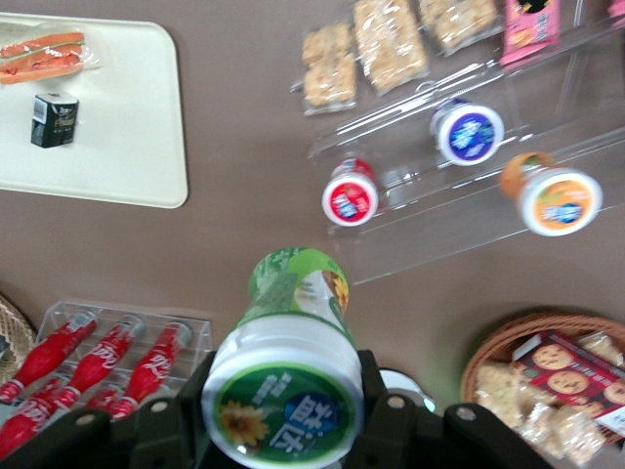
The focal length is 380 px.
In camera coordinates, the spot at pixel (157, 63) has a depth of 52.8 cm.
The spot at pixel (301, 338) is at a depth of 12.3 cm.
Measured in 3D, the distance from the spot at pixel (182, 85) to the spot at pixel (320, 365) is 53.0 cm.
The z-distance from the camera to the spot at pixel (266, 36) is 49.5 cm.
